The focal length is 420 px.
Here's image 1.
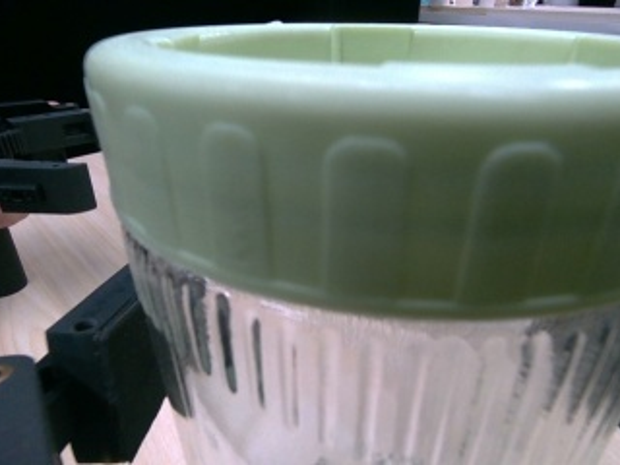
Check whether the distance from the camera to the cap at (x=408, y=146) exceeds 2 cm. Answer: yes
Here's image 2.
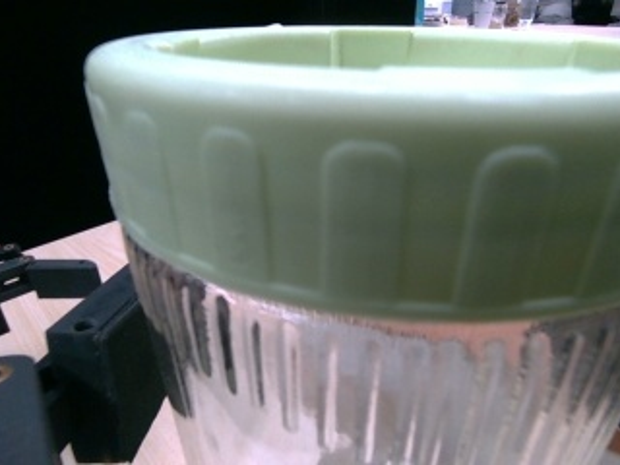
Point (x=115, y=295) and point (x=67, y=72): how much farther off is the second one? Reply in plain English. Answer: Roughly 73.4 cm.
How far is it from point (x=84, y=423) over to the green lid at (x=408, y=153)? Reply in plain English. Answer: Close to 6.9 cm.
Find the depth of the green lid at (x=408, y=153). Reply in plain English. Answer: About 3.7 cm from the camera.
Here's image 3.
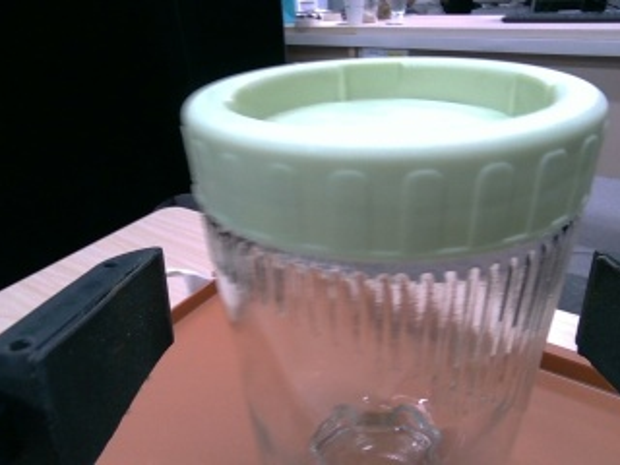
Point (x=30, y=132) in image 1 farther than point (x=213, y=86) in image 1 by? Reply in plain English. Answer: Roughly 21.8 cm.
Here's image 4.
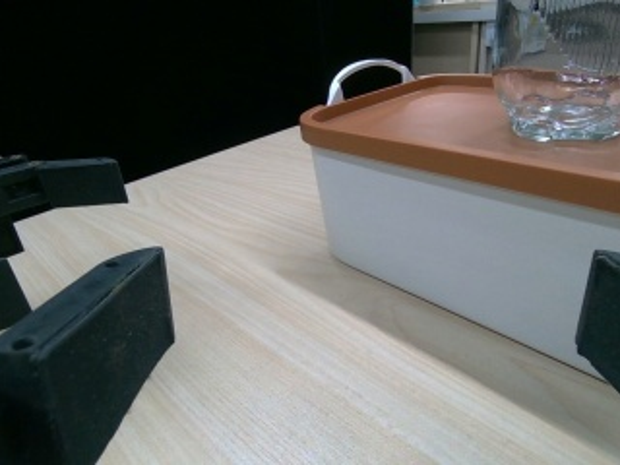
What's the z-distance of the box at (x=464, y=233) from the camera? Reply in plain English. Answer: Around 20.3 cm.
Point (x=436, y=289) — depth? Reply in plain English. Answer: Roughly 23.5 cm from the viewpoint.
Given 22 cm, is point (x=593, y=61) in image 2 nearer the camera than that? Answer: yes
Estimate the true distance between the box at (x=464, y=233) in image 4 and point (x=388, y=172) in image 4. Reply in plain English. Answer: That's roughly 5.0 cm.
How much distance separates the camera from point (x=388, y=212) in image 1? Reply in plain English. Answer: That's 4.1 cm.
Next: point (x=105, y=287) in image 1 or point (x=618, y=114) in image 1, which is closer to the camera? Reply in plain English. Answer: Going with point (x=618, y=114) in image 1.
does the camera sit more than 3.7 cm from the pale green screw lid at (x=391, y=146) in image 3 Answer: yes
